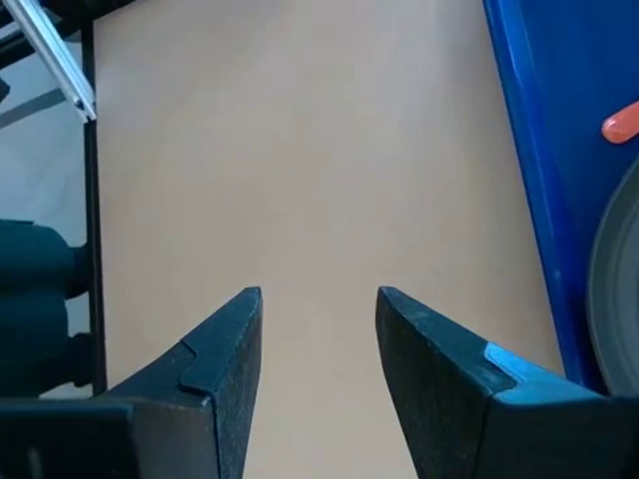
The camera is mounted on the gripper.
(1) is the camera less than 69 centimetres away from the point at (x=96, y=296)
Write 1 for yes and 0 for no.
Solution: 1
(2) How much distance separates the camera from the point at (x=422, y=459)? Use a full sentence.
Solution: In camera coordinates, the point at (x=422, y=459) has a depth of 8.4 centimetres.
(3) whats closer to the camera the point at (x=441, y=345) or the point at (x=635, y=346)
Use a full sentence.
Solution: In the comparison between the point at (x=441, y=345) and the point at (x=635, y=346), the closer to the camera is the point at (x=441, y=345).
